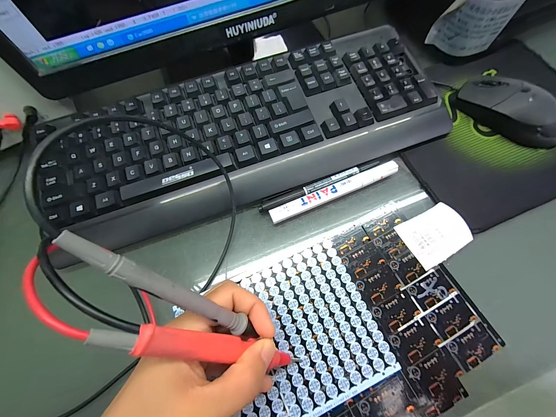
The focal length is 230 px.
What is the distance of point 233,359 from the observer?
14.4 centimetres

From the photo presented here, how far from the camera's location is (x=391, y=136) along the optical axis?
0.258 m

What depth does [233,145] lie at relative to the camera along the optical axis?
9.57 inches

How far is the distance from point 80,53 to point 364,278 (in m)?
0.334

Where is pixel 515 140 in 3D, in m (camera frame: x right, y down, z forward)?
(0.268, -0.077, 0.265)

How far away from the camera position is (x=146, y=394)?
0.126m

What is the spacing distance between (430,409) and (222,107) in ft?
1.053

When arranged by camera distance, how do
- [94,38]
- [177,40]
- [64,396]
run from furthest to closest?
[177,40] → [64,396] → [94,38]

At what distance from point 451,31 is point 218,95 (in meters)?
0.289

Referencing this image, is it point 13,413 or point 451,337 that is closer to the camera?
point 451,337

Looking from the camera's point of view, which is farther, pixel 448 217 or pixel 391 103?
pixel 391 103

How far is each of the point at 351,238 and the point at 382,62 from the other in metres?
0.208

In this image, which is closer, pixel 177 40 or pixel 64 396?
pixel 64 396

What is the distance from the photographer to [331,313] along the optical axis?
199mm

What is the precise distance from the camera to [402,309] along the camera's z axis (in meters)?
0.198

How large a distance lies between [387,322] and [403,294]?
1.10 inches

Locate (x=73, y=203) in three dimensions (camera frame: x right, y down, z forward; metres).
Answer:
(-0.198, -0.005, 0.228)

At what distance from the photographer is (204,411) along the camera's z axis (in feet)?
0.411

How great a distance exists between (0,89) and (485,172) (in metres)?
0.517

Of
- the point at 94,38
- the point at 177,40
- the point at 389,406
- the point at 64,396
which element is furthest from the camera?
the point at 177,40

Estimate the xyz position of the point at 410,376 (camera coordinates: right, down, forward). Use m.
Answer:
(0.102, 0.129, 0.181)

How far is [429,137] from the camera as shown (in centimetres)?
26.6

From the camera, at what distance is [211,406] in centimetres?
12.6
